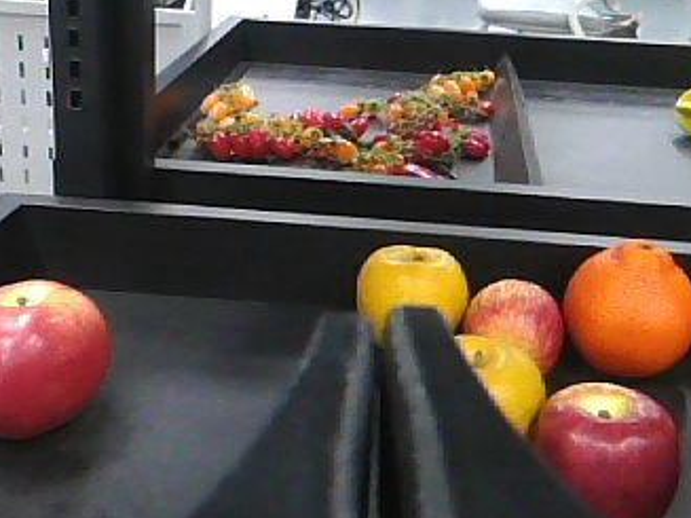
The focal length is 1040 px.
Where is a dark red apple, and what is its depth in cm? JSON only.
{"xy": [518, 311], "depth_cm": 71.2}
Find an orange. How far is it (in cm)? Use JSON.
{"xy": [630, 301], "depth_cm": 71.9}
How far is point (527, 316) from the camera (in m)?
0.711
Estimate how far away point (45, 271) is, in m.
0.831
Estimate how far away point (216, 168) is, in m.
0.927
